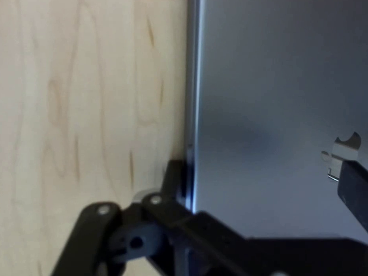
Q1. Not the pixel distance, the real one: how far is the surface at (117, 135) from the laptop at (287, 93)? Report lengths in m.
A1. About 0.104 m.

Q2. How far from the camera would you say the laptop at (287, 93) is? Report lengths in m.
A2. About 0.173 m.

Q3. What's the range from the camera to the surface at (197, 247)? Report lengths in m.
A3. About 0.085 m.

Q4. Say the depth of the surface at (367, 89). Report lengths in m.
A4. About 0.205 m.

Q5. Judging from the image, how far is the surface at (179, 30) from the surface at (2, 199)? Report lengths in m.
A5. About 0.104 m.

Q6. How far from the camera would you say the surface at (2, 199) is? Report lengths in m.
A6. About 0.123 m.

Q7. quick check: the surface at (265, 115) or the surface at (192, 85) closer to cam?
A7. The surface at (192, 85).

